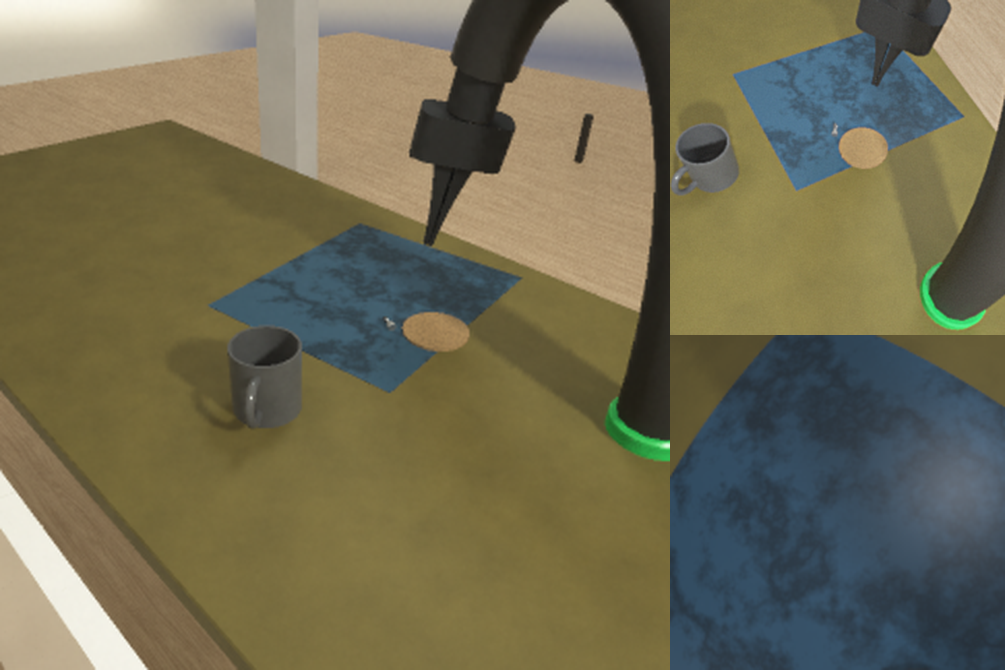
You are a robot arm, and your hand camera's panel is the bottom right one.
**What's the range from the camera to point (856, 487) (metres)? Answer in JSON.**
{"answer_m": 0.236}

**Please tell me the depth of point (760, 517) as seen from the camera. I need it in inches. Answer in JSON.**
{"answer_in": 9.9}

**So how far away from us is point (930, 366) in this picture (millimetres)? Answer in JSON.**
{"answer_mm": 241}

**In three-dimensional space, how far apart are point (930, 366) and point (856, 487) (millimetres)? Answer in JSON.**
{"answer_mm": 106}

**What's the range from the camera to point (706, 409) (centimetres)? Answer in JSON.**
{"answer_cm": 29.0}

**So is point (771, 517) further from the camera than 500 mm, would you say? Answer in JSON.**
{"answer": false}

